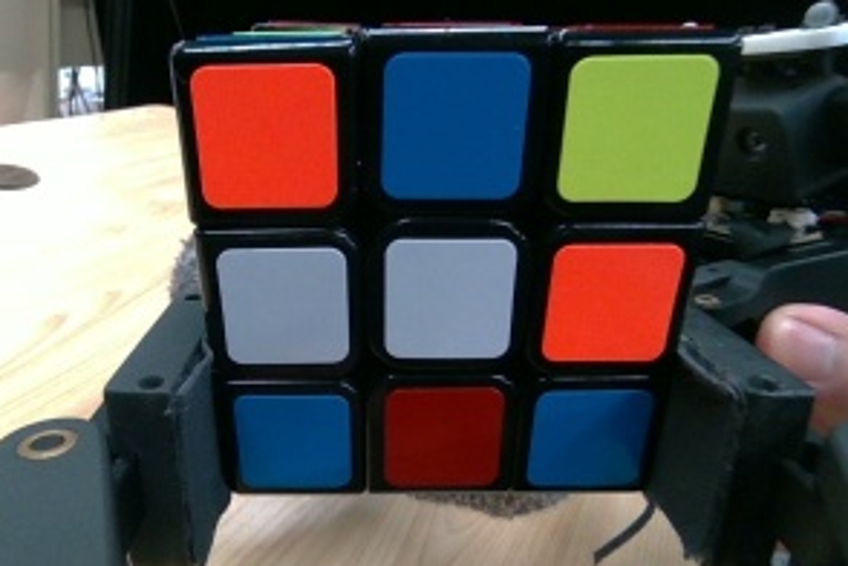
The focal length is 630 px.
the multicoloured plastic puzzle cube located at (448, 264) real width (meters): 0.061
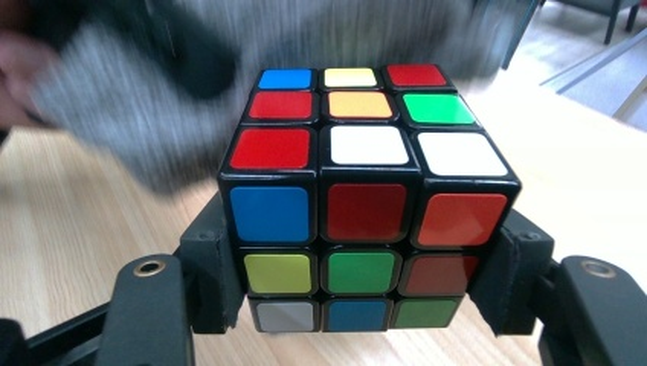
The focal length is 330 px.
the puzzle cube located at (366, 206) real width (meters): 0.058
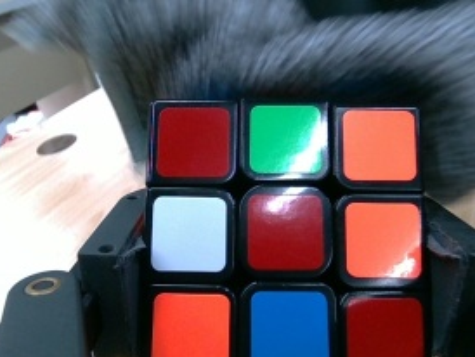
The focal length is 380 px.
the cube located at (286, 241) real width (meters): 0.020
